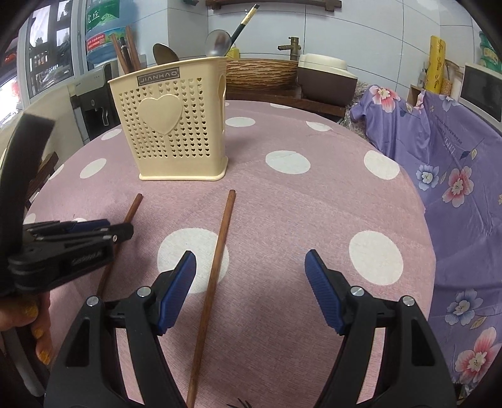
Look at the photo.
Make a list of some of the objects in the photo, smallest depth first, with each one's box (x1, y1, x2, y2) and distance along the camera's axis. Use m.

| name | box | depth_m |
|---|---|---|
| brown wooden chopstick | [97, 193, 143, 298] | 0.142 |
| metal spoon | [205, 4, 259, 57] | 0.162 |
| metal spoon | [153, 43, 179, 65] | 0.162 |
| cream plastic utensil basket | [109, 57, 228, 180] | 0.189 |
| brown woven sink basin | [226, 59, 298, 90] | 0.653 |
| bronze faucet | [278, 37, 302, 61] | 0.760 |

